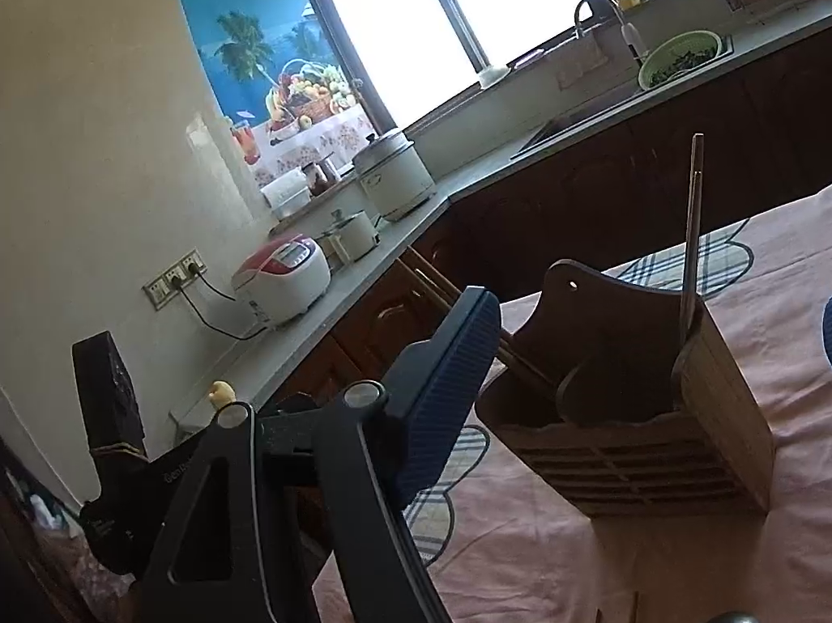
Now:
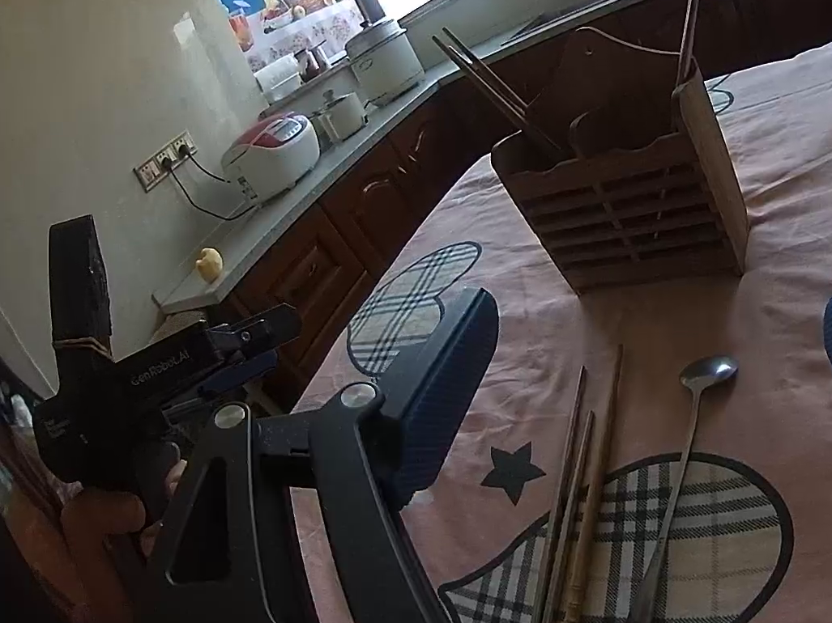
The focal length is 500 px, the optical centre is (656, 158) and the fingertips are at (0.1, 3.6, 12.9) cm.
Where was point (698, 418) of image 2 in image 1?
out of view
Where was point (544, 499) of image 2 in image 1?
out of view
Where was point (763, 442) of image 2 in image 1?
out of view
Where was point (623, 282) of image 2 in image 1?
[637, 514]
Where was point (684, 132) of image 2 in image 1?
[687, 413]
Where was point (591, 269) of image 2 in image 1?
[601, 504]
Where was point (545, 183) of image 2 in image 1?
[538, 439]
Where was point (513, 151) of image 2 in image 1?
[500, 396]
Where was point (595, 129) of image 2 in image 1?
[587, 388]
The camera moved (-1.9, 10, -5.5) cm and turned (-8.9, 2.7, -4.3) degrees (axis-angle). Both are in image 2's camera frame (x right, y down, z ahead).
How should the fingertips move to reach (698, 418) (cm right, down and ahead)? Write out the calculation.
Match in image 1: out of view, so can't triangulate
Depth ≈ 23.8 cm
Right of the camera ≈ 2.2 cm
Down from the camera ≈ 13.8 cm
Offset = (right, down, depth) − fingertips = (2.2, 13.8, 23.8) − (0.1, 3.6, 12.9) = (2.1, 10.2, 10.9) cm
If I closed now, would that point be between the fingertips? no
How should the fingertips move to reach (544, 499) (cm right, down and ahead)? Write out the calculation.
Match in image 1: out of view, so can't triangulate
Depth ≈ 22.0 cm
Right of the camera ≈ -6.1 cm
Down from the camera ≈ 18.6 cm
Offset = (right, down, depth) − fingertips = (-6.1, 18.6, 22.0) − (0.1, 3.6, 12.9) = (-6.2, 15.0, 9.1) cm
If I closed now, would that point be between the fingertips? no
